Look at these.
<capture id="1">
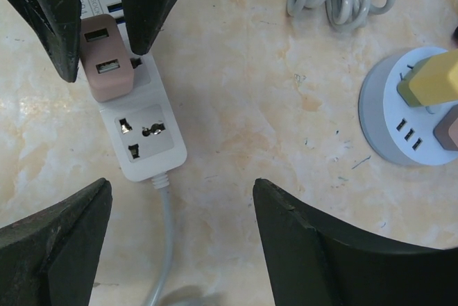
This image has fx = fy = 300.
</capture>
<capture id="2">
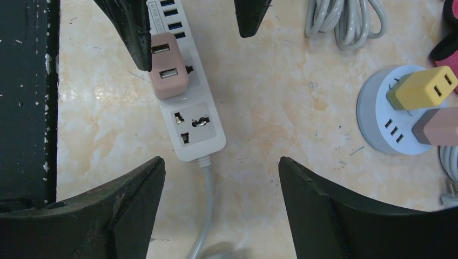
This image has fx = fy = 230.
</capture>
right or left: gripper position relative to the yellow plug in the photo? left
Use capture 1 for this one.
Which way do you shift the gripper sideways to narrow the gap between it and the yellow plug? right
